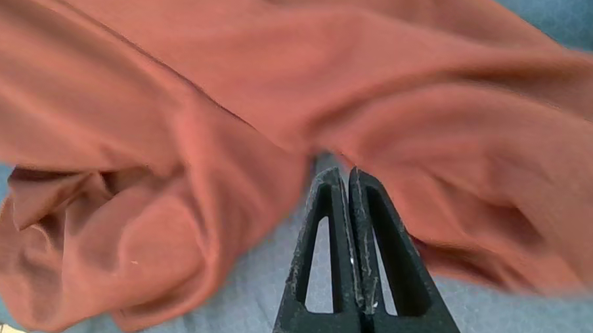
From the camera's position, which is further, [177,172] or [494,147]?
[177,172]

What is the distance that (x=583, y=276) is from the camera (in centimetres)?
21.5

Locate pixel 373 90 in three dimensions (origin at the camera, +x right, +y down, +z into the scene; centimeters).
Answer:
(4.1, -4.1, 22.8)

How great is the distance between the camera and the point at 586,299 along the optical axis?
234 millimetres

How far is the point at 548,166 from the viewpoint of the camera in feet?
0.67

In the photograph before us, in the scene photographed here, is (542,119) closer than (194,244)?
Yes

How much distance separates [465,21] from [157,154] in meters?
0.21

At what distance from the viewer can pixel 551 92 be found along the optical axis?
21.0cm

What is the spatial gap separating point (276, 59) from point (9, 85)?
18.9 centimetres

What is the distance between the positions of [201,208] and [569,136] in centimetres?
20.8

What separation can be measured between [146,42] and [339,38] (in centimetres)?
11.8

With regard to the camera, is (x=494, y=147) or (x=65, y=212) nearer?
(x=494, y=147)

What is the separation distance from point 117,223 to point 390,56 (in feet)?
0.71

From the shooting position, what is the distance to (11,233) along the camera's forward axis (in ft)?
1.14

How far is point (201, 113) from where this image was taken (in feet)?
0.88

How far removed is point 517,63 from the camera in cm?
20.6

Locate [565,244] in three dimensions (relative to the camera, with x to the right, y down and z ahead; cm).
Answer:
(13.9, 4.0, 21.1)

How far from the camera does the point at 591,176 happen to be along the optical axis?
194mm

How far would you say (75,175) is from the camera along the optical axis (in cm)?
32.1

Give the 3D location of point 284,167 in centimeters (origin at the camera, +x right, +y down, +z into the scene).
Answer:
(-0.8, 0.1, 27.0)

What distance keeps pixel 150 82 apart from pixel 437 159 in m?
0.18
